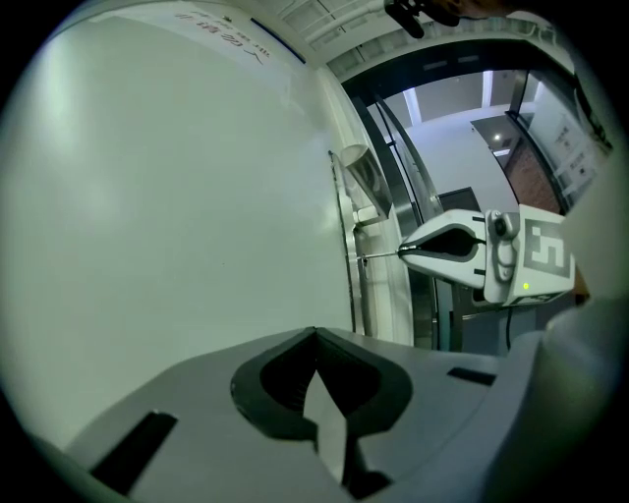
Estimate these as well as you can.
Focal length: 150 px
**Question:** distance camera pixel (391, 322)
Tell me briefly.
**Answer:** The distance from the camera to pixel (391, 322) is 219 mm.

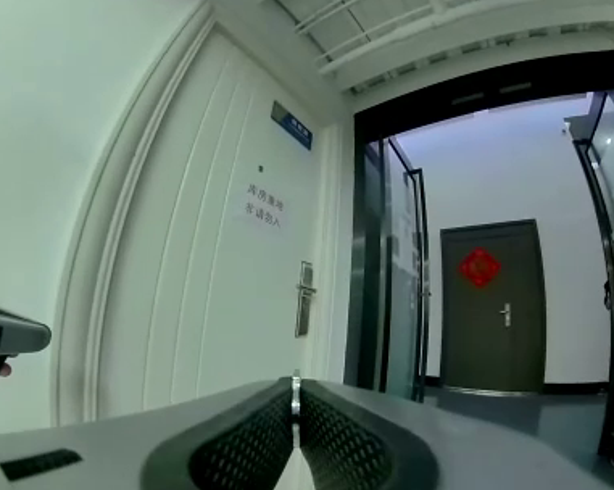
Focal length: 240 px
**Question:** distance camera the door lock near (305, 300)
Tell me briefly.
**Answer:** The distance from the camera to the door lock near (305, 300) is 1072 mm.

